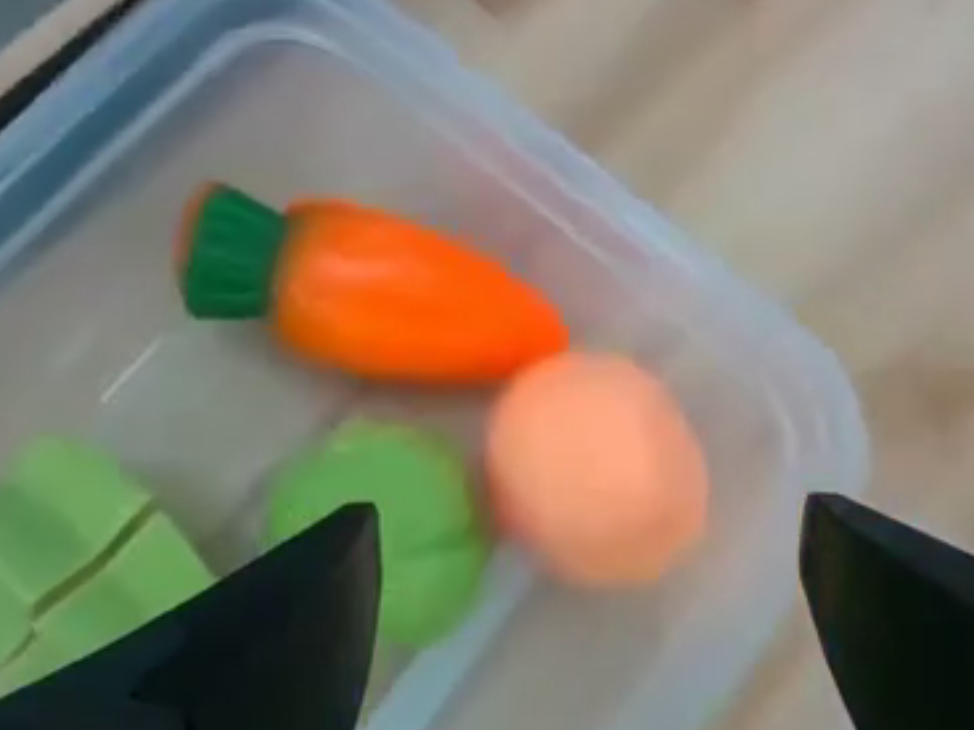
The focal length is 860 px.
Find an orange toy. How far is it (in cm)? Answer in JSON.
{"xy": [390, 302], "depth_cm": 18.9}
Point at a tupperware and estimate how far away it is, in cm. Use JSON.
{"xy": [3, 334], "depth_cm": 22.2}
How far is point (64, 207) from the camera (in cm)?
23.0
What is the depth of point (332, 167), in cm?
23.8
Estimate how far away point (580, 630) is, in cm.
21.7
